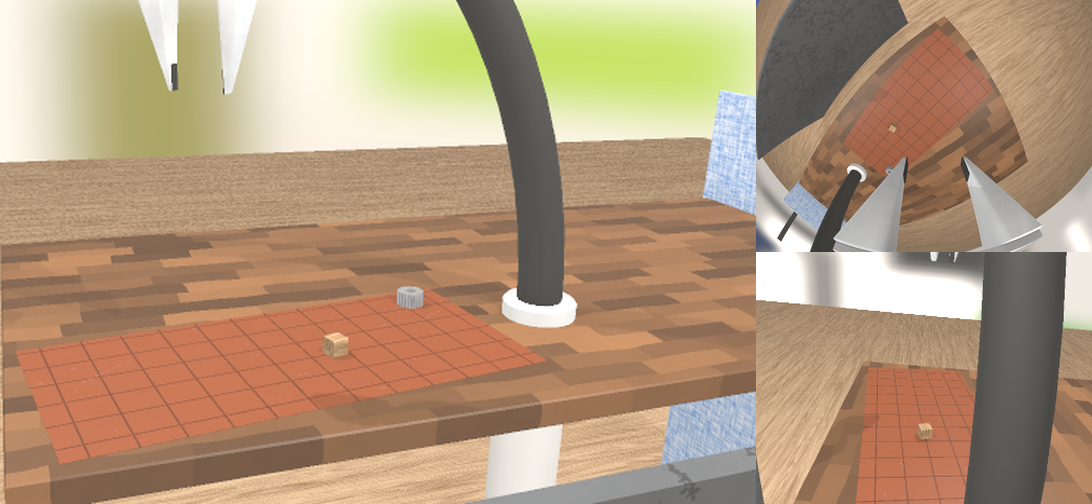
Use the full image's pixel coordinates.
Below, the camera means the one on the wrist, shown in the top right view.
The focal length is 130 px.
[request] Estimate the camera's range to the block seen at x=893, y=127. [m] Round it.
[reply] 0.40
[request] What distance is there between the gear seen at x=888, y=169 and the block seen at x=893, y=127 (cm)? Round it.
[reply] 17
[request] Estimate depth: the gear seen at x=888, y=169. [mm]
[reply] 469
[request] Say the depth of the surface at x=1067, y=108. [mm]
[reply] 1062
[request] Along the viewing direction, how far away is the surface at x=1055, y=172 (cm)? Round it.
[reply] 149
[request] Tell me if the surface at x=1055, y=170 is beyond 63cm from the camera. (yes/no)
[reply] yes
